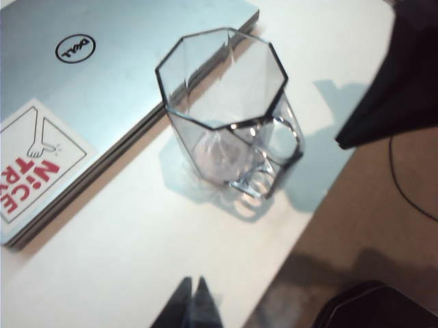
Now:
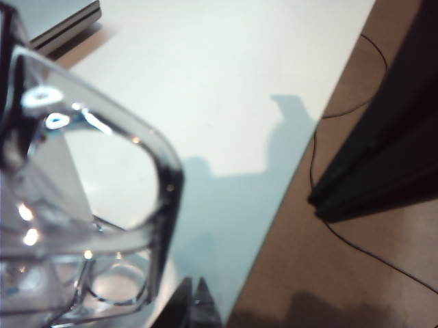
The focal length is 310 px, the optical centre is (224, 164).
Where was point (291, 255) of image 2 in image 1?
[362, 216]
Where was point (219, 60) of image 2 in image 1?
[330, 47]
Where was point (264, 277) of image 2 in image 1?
[335, 231]
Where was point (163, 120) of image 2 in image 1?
[297, 85]
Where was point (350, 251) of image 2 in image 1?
[421, 218]
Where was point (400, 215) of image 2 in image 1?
out of view
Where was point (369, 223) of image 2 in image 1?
out of view
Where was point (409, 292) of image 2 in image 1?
out of view
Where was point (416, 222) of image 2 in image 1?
out of view
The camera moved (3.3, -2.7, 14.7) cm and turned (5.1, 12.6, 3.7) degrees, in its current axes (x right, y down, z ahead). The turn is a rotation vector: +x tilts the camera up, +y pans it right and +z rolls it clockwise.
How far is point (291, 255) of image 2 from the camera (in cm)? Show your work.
Match in image 1: (362, 216)
Lens distortion: small
With the camera's turn undone = (362, 216) rotated by (-5.1, -12.6, -3.7) degrees = (292, 234)
Shift in y = 234 − 255 = -21 px
Pixels from centre = 234 − 164 = 70 px
Depth = (focal length × move down − pixels from centre × move ahead) ÷ shift = (310 × (-2.7) − 70 × 14.7) ÷ (-21) = (-837 − 1029) ÷ (-21) = -1866 ÷ (-21) = 88.9 cm
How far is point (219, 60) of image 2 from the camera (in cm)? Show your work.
Match in image 1: (330, 47)
Lens distortion: small
With the camera's turn undone = (330, 47) rotated by (-5.1, -12.6, -3.7) degrees = (250, 78)
Shift in x = 250 − 219 = 31 px
Pixels from centre = 250 − 224 = 26 px
Depth = (focal length × move right − pixels from centre × move ahead) ÷ shift = (310 × 3.3 − 26 × 14.7) ÷ 31 = (1023 − 382.2) ÷ 31 = 640.8 ÷ 31 = 20.7 cm
